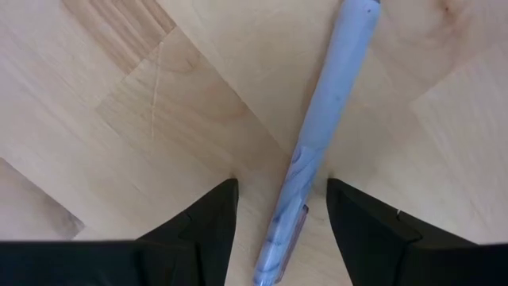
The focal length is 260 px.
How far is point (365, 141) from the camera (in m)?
0.10
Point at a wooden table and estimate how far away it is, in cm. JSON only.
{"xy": [119, 119], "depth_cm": 10.1}
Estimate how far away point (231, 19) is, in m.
0.09
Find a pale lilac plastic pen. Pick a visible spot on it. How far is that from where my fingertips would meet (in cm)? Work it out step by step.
Where the fingertips would meet: pixel (279, 187), depth ≈ 10.9 cm
Pale lilac plastic pen: pixel (318, 136), depth ≈ 9.3 cm
Forward = object depth − fingertip depth = 9.3 − 10.9 = -1.6 cm
Right of the fingertips ≈ 1.3 cm
Down from the fingertips ≈ -2.1 cm
Straight-line distance = √(forward² + right² + down²) = √((-1.6)² + 1.3² + (-2.1)²) = 2.9 cm
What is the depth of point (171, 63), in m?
0.09
